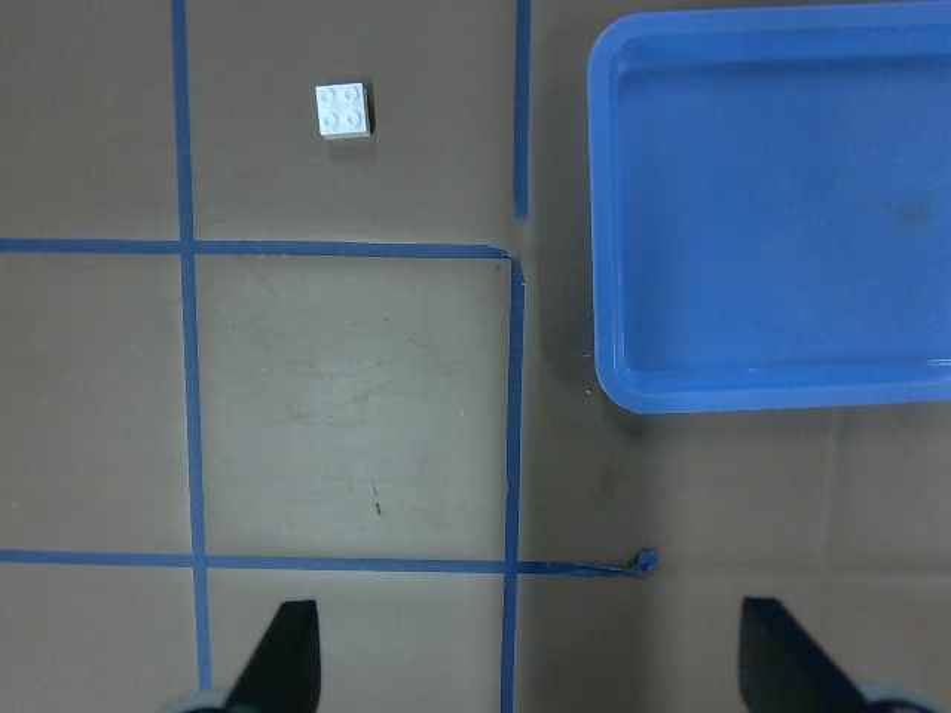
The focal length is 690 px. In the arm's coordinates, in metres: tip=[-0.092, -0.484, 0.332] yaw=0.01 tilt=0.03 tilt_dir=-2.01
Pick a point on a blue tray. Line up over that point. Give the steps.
Blue tray: at (770, 144)
Where the gripper would land: (503, 376)
Error right in the image ≈ 0.185 m
Error up in the image ≈ 0.160 m
Image right, in the arm's axes = (cos(yaw), sin(yaw)) = (cos(0.01), sin(0.01)) = (1.000, 0.010)
Image up, in the arm's axes = (-sin(yaw), cos(yaw)) = (-0.010, 1.000)
Move = error right × image right + error up × image up = 0.185 × (1.000, 0.010) + 0.160 × (-0.010, 1.000) = (0.183, 0.162) m
New position = tip + move = (-0.092, -0.484) + (0.183, 0.162) = (0.091, -0.322) m
Length of the move = √(0.183² + 0.162²) = 0.244 m
Lined up before moving (within 0.02 m)? 0.244 ≥ 0.02, so no
